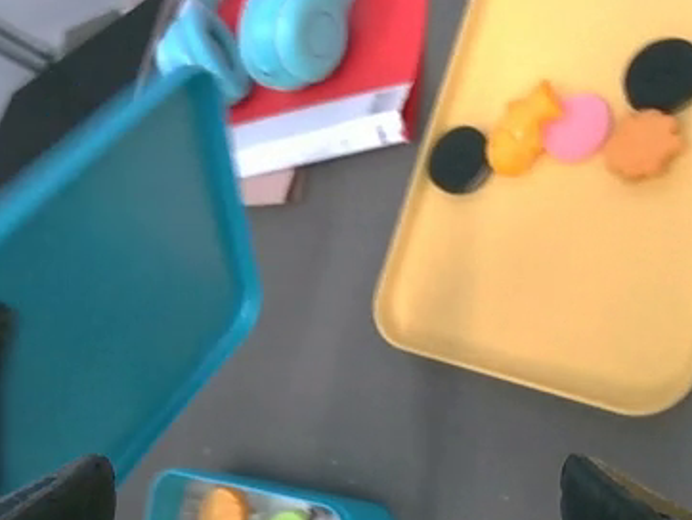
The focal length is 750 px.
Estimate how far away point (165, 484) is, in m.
0.567
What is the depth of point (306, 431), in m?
0.561
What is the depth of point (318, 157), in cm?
58.3
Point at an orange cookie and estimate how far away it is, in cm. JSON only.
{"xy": [647, 140], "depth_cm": 43.7}
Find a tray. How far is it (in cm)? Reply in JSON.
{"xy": [566, 280], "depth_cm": 46.4}
